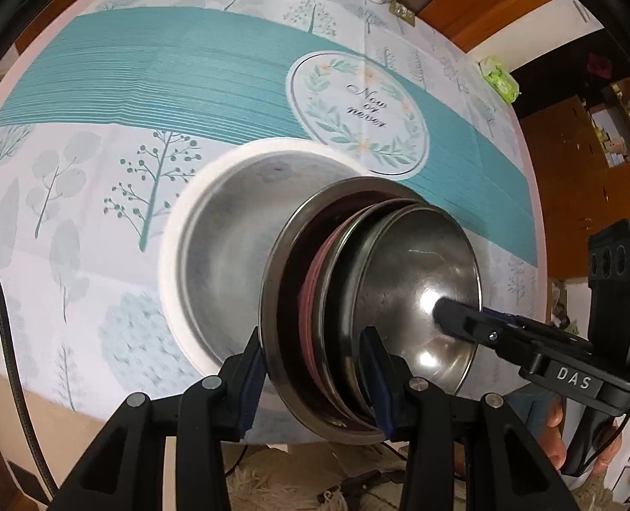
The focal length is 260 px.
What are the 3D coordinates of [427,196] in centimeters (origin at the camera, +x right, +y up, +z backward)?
(13.8, 7.4, -29.5)

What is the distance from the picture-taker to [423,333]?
0.501 ft

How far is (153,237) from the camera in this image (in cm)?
17.4

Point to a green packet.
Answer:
(499, 79)

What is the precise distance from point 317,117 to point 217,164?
0.413ft

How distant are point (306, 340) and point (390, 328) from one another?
69 millimetres

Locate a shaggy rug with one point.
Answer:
(280, 490)

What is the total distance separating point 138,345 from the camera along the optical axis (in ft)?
0.516

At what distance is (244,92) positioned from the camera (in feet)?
0.721

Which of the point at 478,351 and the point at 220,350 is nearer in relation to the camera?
the point at 220,350

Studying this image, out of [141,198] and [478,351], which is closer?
[141,198]

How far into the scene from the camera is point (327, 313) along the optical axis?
100 millimetres

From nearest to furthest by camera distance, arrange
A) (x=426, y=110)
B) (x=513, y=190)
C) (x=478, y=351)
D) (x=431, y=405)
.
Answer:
(x=431, y=405), (x=478, y=351), (x=426, y=110), (x=513, y=190)

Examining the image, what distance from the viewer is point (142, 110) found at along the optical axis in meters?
0.177

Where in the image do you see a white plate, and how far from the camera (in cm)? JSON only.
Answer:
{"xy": [178, 234], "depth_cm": 16.5}

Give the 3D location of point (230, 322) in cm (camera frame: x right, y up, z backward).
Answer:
(-5.9, -4.6, -17.2)

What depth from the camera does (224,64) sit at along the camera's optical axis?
21.5 centimetres

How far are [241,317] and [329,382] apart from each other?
99 mm

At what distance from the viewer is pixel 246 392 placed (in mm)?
75

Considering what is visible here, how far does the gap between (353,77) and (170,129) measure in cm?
23.4
